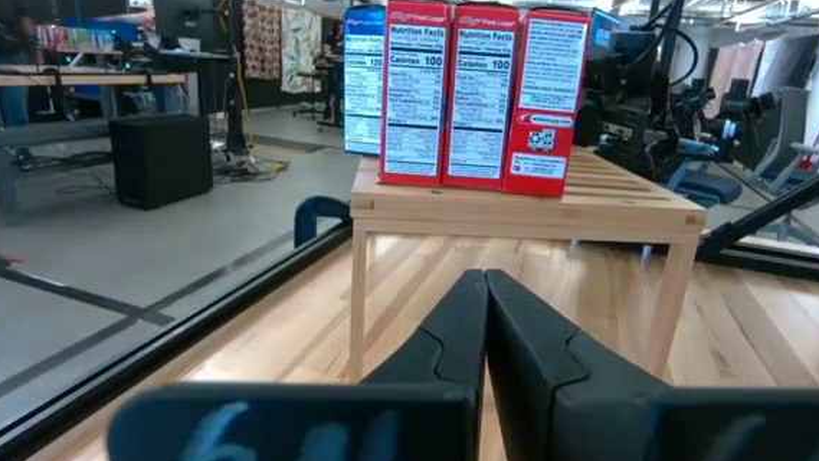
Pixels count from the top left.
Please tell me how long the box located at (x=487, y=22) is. The estimate for the length of the box located at (x=487, y=22) is 4.6 inches.
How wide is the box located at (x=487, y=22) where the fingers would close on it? The span of the box located at (x=487, y=22) from edge to edge is 1.6 inches.
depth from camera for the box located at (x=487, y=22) In this image, the depth of the box located at (x=487, y=22) is roughly 11.5 inches.
